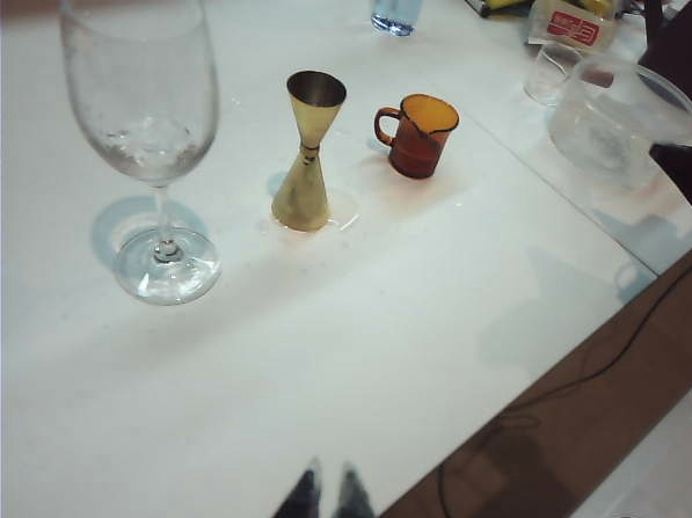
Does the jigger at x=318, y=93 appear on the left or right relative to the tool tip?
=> From what I can see, left.
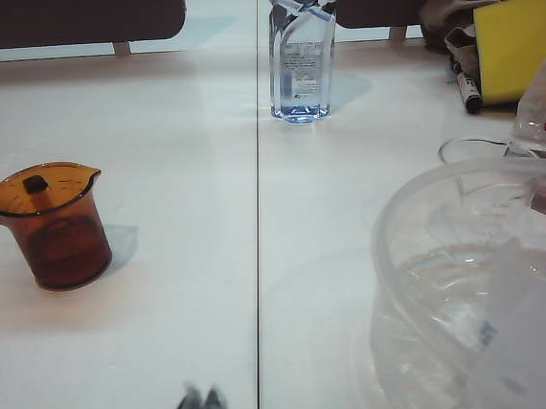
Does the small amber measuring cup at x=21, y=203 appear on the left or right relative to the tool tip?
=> From what I can see, left.
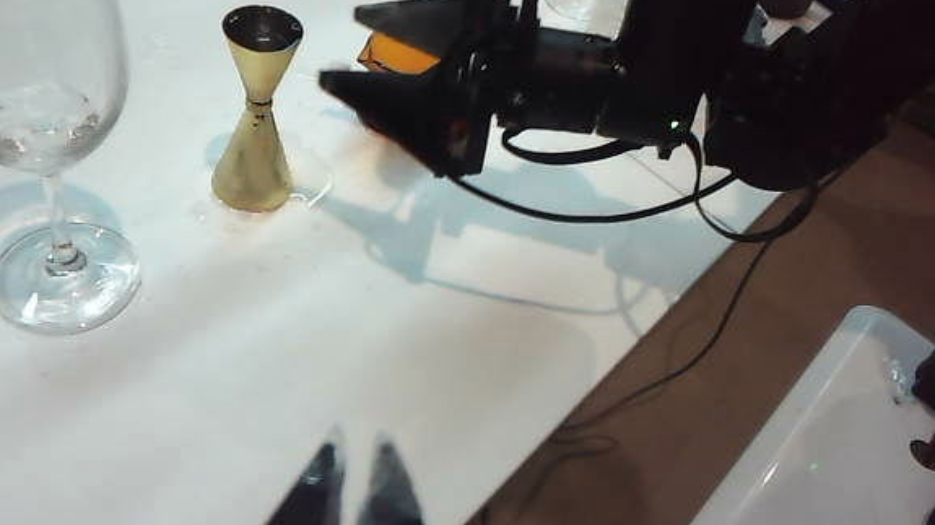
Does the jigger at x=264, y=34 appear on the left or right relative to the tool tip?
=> From what I can see, left.
